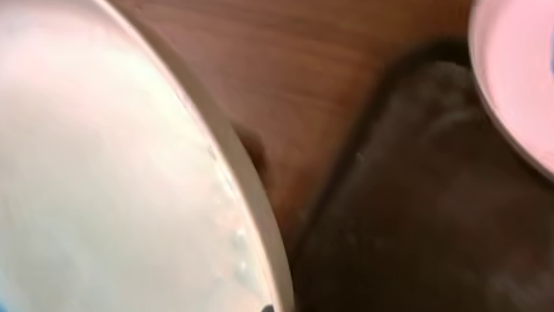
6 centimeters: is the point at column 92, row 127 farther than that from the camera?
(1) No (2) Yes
(2) Yes
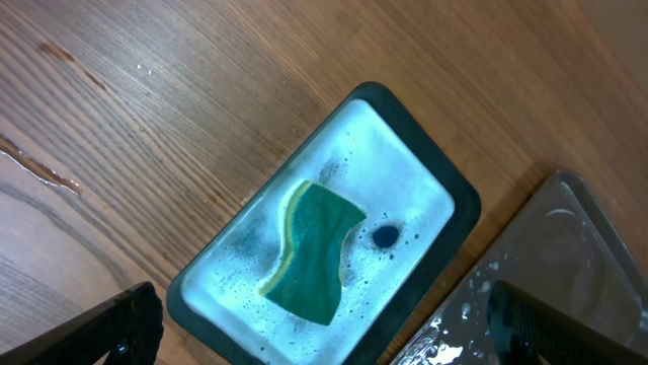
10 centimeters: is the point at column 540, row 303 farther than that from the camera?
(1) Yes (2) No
(2) No
